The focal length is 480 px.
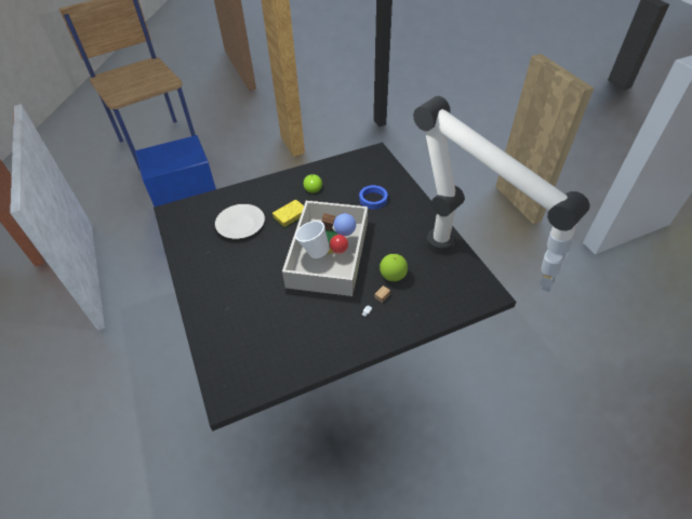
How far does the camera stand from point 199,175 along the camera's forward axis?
2.554 metres

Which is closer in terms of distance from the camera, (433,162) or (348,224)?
(433,162)

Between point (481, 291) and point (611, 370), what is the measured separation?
1067 millimetres

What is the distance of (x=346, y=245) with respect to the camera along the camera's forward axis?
1.434 metres

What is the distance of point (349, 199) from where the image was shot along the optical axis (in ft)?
5.461

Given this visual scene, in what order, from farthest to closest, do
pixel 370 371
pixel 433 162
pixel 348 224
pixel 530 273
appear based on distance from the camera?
pixel 530 273
pixel 370 371
pixel 348 224
pixel 433 162

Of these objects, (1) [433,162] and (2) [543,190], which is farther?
(1) [433,162]

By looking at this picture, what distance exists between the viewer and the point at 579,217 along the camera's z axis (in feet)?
3.544

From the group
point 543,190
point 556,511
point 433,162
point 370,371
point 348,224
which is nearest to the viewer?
point 543,190

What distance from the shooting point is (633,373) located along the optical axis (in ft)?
6.714

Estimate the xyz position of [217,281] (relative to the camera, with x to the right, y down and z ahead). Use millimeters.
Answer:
(-382, 66, 1437)

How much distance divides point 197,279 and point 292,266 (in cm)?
28.7

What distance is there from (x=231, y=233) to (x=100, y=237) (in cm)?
146.5

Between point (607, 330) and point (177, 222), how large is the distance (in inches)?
74.55

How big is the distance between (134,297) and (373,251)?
143.5 centimetres

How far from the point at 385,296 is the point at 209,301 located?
507mm

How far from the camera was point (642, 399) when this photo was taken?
6.462ft

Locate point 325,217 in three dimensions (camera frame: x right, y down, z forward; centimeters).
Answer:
(-6.2, -12.9, 149.0)

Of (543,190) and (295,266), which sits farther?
(295,266)

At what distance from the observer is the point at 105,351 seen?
2.171 meters

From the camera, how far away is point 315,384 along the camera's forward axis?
1214 millimetres

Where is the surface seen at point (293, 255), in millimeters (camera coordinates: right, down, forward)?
(-157, -11, 1442)

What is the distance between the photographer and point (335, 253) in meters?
1.497
